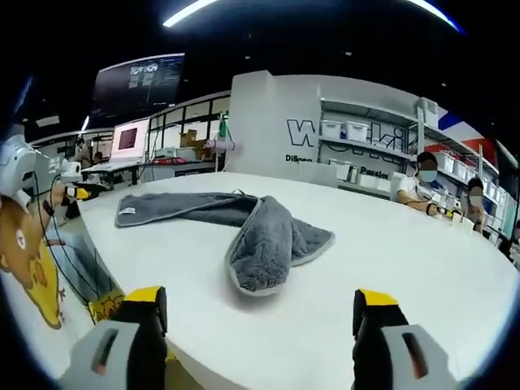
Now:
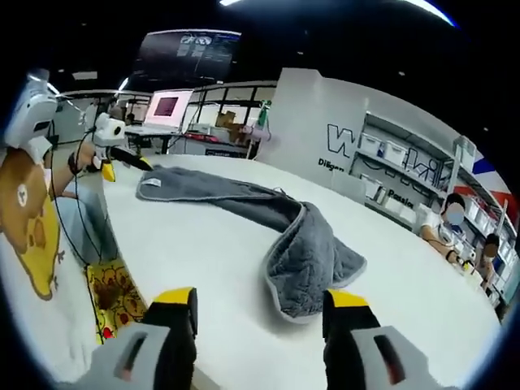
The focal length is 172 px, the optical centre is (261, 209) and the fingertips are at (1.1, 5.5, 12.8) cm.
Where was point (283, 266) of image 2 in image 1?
[242, 251]
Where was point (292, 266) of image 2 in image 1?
[248, 249]
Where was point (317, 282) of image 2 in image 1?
[270, 257]
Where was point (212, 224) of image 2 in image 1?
[182, 235]
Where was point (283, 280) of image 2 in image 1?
[241, 263]
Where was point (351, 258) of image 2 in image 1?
[318, 235]
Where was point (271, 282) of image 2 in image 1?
[232, 267]
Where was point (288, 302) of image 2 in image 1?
[245, 278]
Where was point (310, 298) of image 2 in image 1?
[265, 272]
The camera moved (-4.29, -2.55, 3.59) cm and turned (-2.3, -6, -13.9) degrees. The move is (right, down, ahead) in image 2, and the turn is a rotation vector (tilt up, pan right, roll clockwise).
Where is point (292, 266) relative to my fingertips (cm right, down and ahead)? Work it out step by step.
Same point in image 1: (248, 249)
Lens distortion: too large to triangulate
Depth by eye ≈ 20.1 cm
Right of the camera ≈ 3.9 cm
Down from the camera ≈ 7.0 cm
From the fingertips = (right, down, depth) - fingertips = (3.9, 7.0, 20.1) - (1.1, 5.5, 12.8) = (2.8, 1.5, 7.3) cm
Would closing now pinch that exact spot? no
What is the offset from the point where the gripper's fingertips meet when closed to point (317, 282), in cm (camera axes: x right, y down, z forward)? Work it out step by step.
Same point in image 1: (270, 257)
Lens distortion: too large to triangulate
Depth by eye ≈ 17.1 cm
Right of the camera ≈ 6.2 cm
Down from the camera ≈ 8.1 cm
From the fingertips = (right, down, depth) - fingertips = (6.2, 8.1, 17.1) - (1.1, 5.5, 12.8) = (5.1, 2.6, 4.3) cm
Would closing now pinch that exact spot? no
